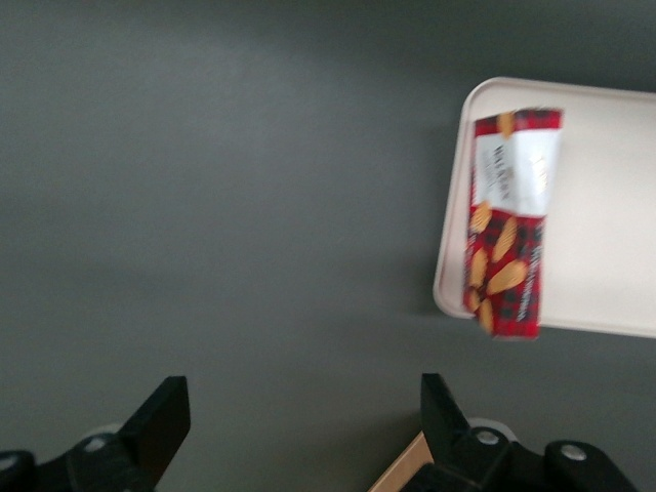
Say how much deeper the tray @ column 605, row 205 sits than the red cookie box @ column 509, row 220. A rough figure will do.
About 8 centimetres further away.
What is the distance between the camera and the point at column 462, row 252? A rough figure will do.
Around 46 centimetres.
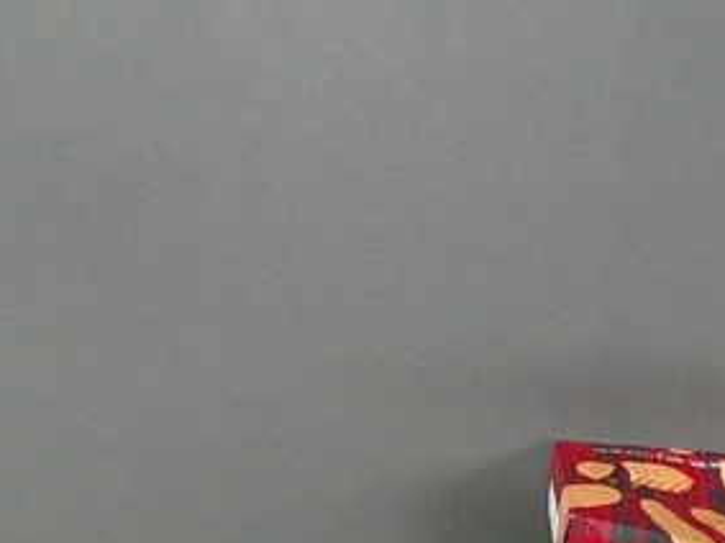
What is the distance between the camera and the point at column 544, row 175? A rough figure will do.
Around 55 centimetres.
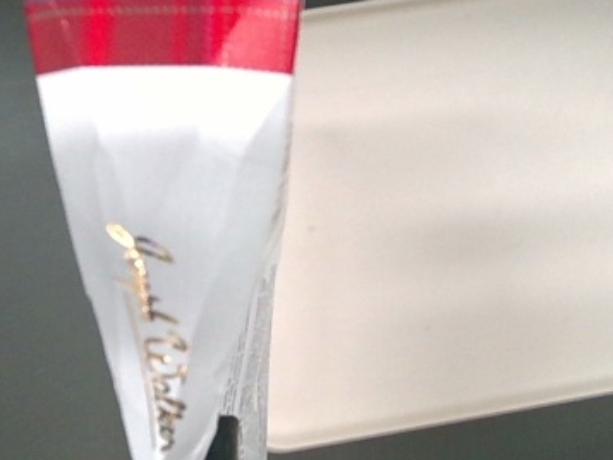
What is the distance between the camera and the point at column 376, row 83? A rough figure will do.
Around 41 centimetres.
